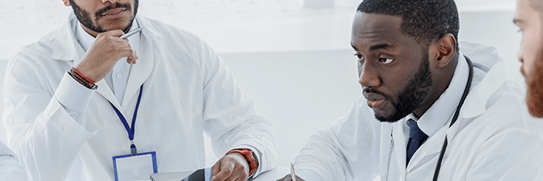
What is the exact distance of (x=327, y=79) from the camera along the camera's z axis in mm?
3761

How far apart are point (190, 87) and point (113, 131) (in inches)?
12.8

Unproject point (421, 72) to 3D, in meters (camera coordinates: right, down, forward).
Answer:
(0.39, -0.05, 1.71)

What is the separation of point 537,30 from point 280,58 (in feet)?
8.17

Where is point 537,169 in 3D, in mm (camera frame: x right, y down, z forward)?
(604, 179, 1514)

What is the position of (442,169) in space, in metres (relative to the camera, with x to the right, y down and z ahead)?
(0.43, 0.20, 1.66)

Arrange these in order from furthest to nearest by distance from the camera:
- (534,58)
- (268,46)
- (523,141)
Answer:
(268,46), (523,141), (534,58)

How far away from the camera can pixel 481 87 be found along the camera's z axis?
1.68 metres

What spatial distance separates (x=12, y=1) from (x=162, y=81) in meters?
2.16

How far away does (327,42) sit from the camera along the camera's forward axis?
3.68 m

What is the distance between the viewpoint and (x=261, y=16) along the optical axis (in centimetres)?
413

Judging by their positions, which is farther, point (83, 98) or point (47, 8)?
point (47, 8)

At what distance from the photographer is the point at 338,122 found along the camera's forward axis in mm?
2160

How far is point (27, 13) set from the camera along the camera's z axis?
391 centimetres

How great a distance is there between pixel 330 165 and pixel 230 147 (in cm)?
40

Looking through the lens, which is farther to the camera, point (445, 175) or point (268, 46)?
point (268, 46)

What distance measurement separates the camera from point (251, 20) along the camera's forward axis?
407 centimetres

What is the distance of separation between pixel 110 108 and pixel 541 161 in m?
1.33

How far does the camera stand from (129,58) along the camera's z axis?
205 cm

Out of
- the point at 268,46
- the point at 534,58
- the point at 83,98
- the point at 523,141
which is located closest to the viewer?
the point at 534,58

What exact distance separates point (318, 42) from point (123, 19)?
1.69m

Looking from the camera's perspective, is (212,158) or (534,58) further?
(212,158)

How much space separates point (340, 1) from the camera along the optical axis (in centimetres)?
431
